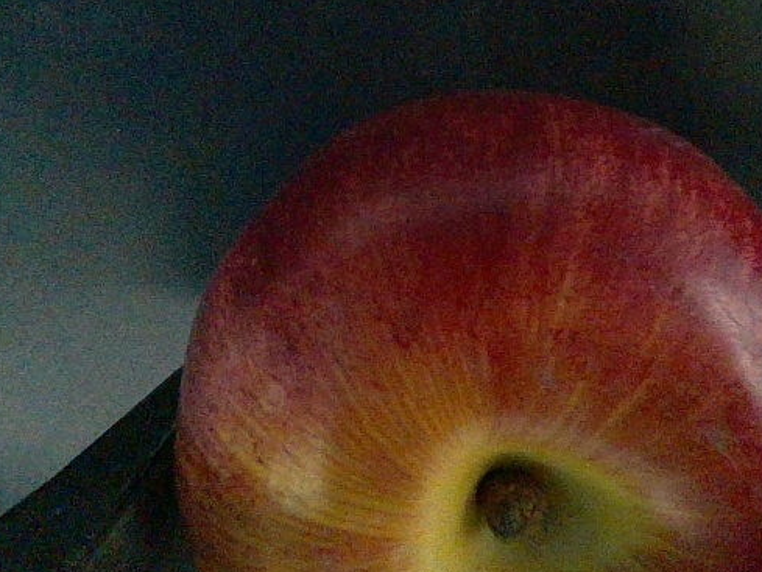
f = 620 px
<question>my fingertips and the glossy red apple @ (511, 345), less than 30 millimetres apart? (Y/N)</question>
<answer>N.</answer>
